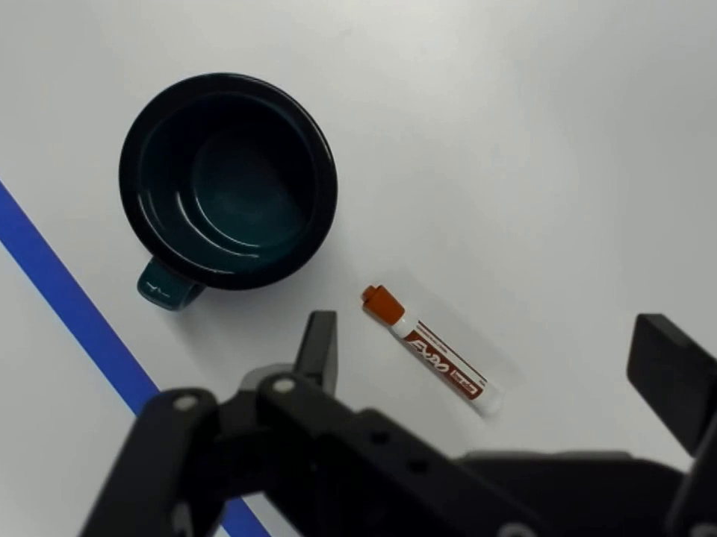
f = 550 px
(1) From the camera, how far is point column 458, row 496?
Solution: It's about 7.6 centimeters away.
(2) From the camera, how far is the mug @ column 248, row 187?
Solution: It's about 34.3 centimeters away.
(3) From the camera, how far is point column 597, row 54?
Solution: It's about 34.8 centimeters away.
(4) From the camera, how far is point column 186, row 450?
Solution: It's about 9.6 centimeters away.
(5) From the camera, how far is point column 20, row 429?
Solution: It's about 38.1 centimeters away.
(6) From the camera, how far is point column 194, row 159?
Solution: It's about 33.0 centimeters away.
